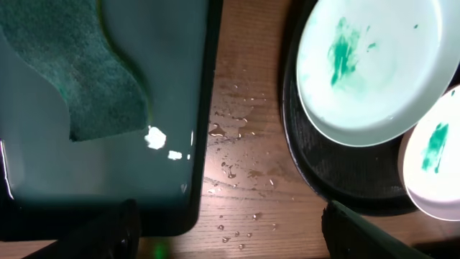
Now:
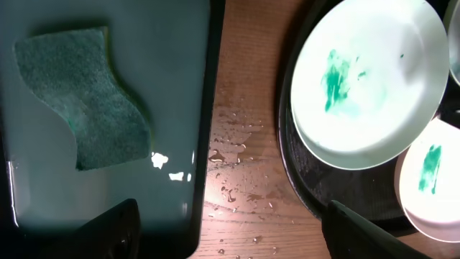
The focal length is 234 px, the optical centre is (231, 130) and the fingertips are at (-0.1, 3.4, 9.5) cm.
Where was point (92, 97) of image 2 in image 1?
[84, 62]
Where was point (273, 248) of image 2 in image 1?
[273, 225]
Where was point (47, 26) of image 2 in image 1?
out of view
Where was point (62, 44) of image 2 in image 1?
[47, 0]
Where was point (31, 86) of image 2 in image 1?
[16, 48]
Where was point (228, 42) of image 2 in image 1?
[230, 6]
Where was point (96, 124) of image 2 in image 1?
[89, 91]
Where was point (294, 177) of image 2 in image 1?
[296, 154]
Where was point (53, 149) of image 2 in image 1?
[45, 119]
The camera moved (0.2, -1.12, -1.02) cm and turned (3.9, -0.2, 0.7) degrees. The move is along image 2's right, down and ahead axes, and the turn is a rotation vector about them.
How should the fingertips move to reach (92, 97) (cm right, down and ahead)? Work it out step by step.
In image 1: (84, 62)
Lens distortion: small
Without the rotation = (84, 62) rotated by (-3.9, 0.2, -0.7) degrees = (87, 81)
Disparity in y = 81 - 97 = -16 px
Pixels from centre = 81 - 130 = -49 px
Depth = (focal length · move down - pixels from centre · move ahead) / disparity = (234 · (-1.12) - (-49) · (-1.02)) / (-16) = (-262.08 - 49.98) / (-16) = -312.06 / (-16) = 19.5 cm
Right of the camera = (x - centre x) · depth / focal length = (92 - 231) · 19.5 / 234 = -11.6 cm
Down from the camera = (y - centre y) · depth / focal length = (97 - 130) · 19.5 / 234 = -2.8 cm
Offset = (right, down, depth) - fingertips = (-11.6, -2.8, 19.5) - (-0.1, 3.4, 9.5) = (-11.5, -6.2, 10.0) cm
Between the fingers? no
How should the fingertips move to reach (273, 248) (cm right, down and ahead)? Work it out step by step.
In image 1: (273, 225)
Lens distortion: small
Without the rotation = (273, 225) rotated by (-3.9, 0.2, -0.7) degrees = (276, 244)
Disparity in y = 244 - 248 = -4 px, too small to triangulate
Depth ≈ 30.8 cm
Right of the camera ≈ 5.5 cm
Down from the camera ≈ 15.7 cm
Offset = (right, down, depth) - fingertips = (5.5, 15.7, 30.8) - (-0.1, 3.4, 9.5) = (5.6, 12.3, 21.3) cm
Between the fingers? no
